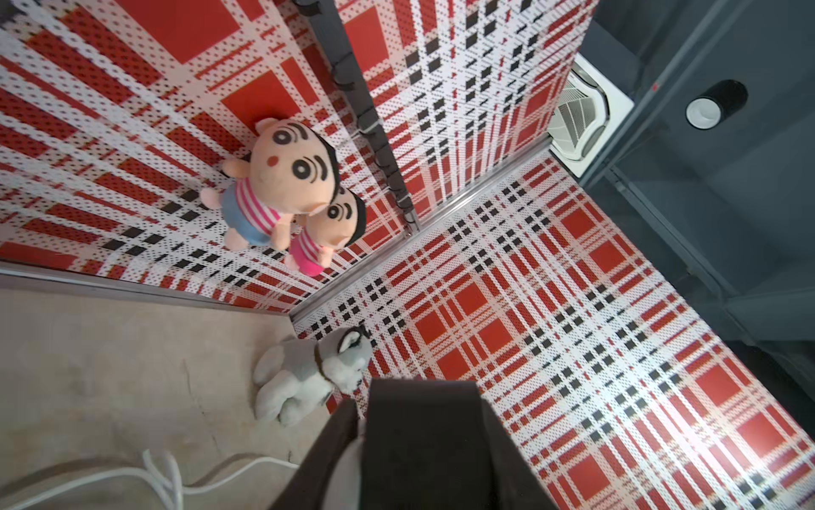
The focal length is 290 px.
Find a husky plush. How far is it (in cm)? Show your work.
Pixel: (301, 369)
Endpoints: (296, 339), (325, 401)
Apparent size = sqrt((325 - 296)^2 + (401 - 339)^2) = 68 px
Actual size: about 13.5 cm
Depth = focal length * actual size / apparent size = 290 * 13.5 / 68 = 57.6 cm
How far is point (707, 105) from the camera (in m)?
1.410
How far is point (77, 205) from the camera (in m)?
0.356
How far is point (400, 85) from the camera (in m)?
0.448
